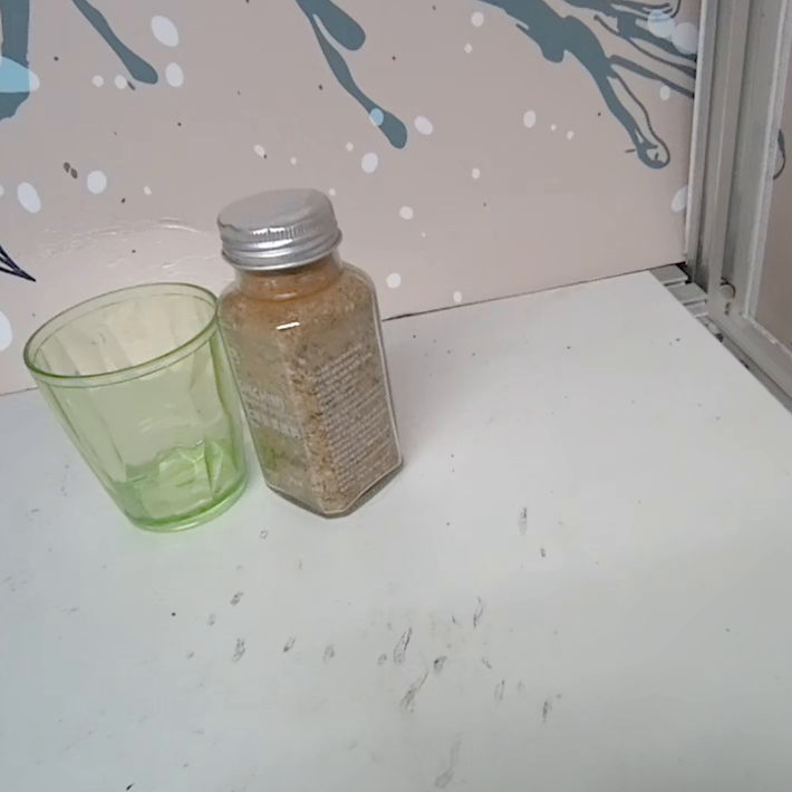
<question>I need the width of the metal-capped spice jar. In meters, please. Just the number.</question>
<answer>0.058</answer>
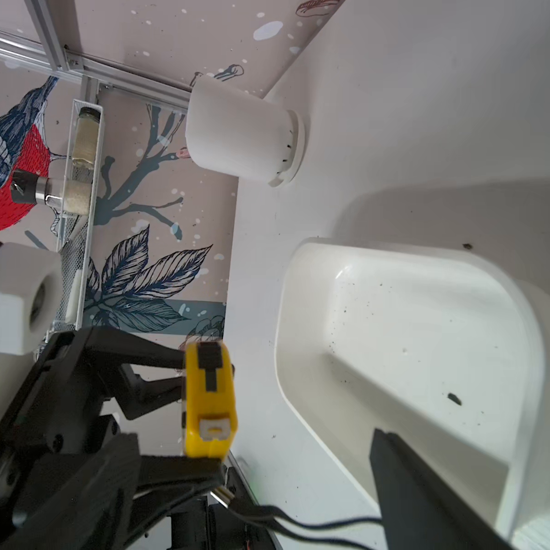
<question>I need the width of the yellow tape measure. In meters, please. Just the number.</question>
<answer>0.022</answer>
